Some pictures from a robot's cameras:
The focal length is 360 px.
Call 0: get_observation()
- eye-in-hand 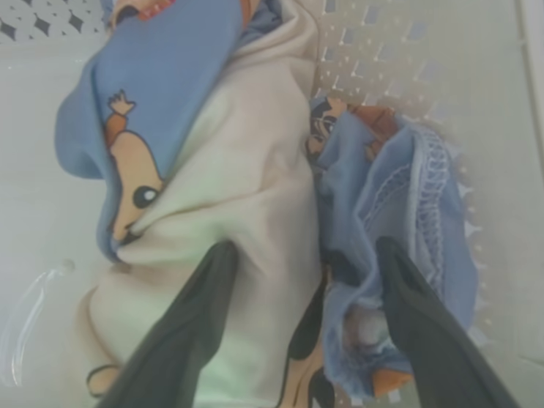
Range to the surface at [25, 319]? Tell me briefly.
229 millimeters, roughly.
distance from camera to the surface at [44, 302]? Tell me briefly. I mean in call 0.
230 millimeters, roughly.
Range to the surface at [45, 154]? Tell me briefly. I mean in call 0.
226 millimeters or so.
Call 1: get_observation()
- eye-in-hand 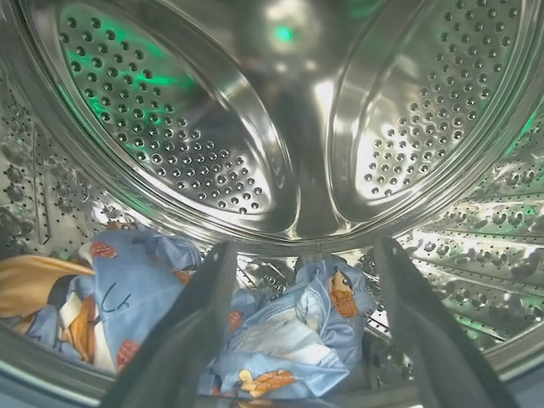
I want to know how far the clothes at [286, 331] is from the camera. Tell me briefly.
Its depth is about 227 millimeters.
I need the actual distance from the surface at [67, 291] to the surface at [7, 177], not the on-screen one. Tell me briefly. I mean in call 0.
It comes to 75 millimeters.
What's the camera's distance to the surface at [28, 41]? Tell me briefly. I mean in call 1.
Approximately 334 millimeters.
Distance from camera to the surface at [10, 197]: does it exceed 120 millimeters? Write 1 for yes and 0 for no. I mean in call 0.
1
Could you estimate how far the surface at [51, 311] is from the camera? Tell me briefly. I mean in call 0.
Maybe 230 millimeters.
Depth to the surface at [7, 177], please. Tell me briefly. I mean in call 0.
Roughly 226 millimeters from the viewpoint.
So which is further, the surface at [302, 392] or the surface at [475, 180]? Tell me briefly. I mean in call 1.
The surface at [475, 180], by depth.
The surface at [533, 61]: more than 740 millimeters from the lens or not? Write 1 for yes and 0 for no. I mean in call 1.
0
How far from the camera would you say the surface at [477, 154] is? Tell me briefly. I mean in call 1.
Depth: 368 millimeters.
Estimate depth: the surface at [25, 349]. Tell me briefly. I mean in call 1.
I'd estimate 180 millimeters.
